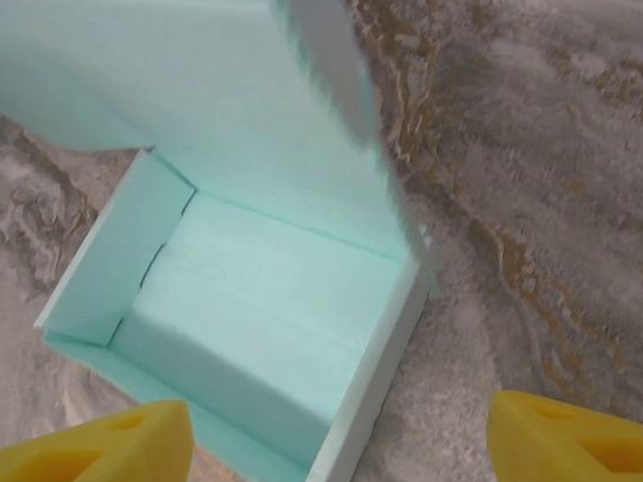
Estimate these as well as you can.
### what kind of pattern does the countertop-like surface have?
swirly, marble-like veins

### I want to know how far the paper box at (273, 326) is from the camera. Use cm. Round it.
21 centimeters

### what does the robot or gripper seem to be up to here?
probably opening or closing a box

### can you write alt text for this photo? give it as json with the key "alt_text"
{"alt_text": "an open, empty pale aqua box on a grey and brown veined surface, with yellow gripper fingers at the bottom edge"}

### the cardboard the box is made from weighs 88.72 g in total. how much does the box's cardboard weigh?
the box's cardboard weighs 88.72 g.

